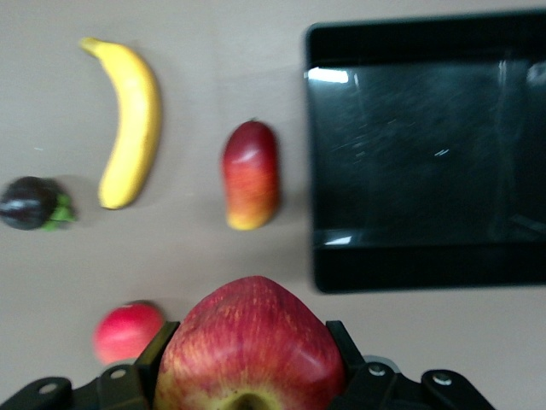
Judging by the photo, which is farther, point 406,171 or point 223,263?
point 223,263

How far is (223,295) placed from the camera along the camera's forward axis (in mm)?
147

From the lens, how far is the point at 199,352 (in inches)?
4.50

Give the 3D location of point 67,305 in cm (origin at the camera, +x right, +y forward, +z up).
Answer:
(-28.3, 44.6, -13.1)

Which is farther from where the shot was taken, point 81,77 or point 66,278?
point 66,278

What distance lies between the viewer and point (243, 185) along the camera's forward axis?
0.343 meters

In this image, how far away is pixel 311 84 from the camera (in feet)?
1.213

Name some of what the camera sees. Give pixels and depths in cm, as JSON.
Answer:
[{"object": "small red-yellow apple", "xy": [250, 346], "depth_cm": 11.4}]

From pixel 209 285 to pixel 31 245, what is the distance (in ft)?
0.782

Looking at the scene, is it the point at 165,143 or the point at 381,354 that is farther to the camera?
the point at 381,354

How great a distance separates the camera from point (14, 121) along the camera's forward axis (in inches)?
15.39

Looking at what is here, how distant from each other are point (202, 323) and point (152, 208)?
313mm

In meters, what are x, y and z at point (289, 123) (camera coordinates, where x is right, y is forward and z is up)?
(0.016, 0.380, 0.098)

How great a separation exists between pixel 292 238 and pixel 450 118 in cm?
22.9

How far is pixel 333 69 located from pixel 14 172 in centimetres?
40.5

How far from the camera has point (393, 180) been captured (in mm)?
390

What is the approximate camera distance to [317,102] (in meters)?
0.373

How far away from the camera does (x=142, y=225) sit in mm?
415
